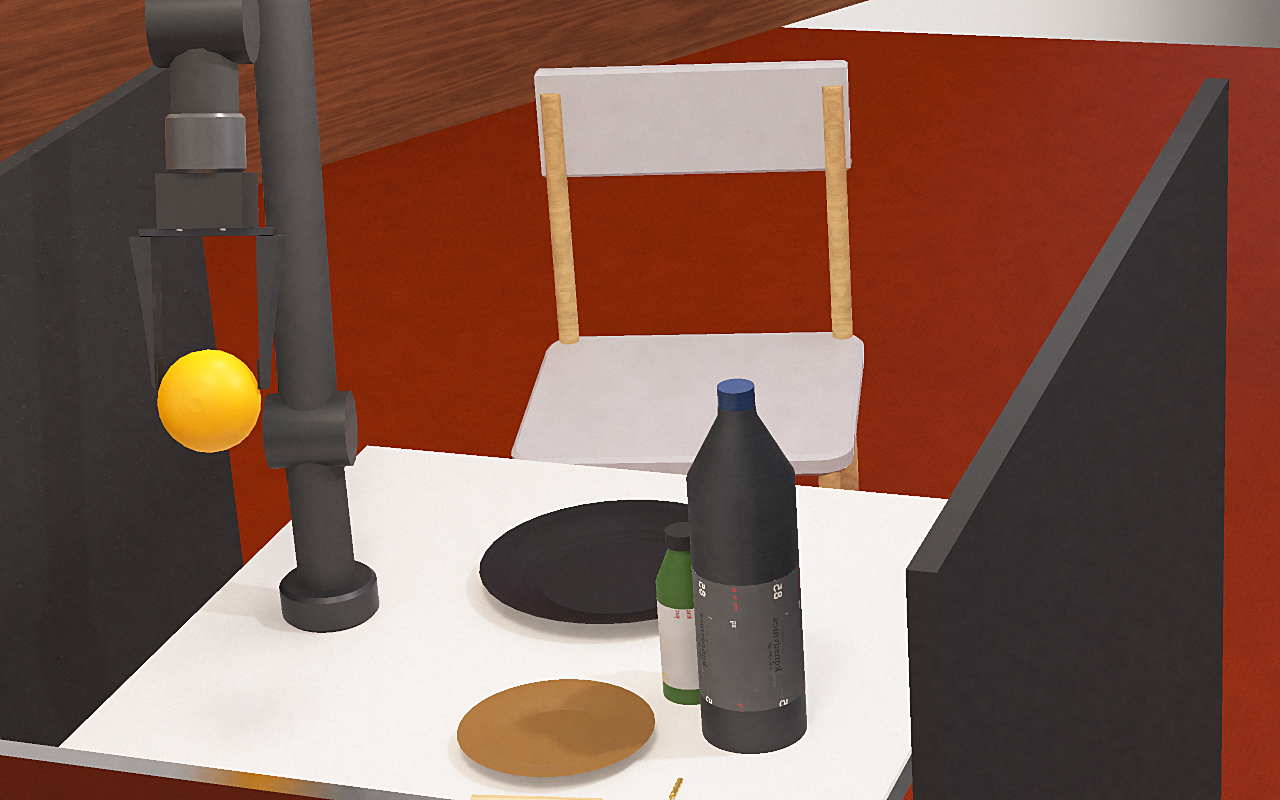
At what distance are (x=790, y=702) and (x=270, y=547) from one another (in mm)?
649

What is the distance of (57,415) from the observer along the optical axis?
2.973 m

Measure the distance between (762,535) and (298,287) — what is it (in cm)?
50.7

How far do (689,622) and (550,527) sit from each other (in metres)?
0.363

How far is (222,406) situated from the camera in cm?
237.1

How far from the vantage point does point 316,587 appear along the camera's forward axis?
2.854m

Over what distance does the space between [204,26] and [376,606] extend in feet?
2.308

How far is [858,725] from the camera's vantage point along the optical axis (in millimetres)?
2637

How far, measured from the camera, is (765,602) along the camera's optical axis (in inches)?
100.44

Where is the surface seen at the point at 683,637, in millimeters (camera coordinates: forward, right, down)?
(2662, 37, 200)

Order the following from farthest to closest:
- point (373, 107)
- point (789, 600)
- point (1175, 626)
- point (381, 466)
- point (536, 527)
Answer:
point (373, 107)
point (381, 466)
point (536, 527)
point (1175, 626)
point (789, 600)

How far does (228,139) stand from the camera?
2.373m

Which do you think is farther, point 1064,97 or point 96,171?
point 1064,97

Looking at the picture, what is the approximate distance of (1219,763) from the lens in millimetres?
3042

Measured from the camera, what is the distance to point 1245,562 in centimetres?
466.2

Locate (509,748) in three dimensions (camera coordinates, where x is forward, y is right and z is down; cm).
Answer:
(263.0, -10.8, 29.0)

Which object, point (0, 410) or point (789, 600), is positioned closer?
point (789, 600)

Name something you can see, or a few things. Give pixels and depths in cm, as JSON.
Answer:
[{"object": "bottle", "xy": [746, 582], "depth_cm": 254.2}]
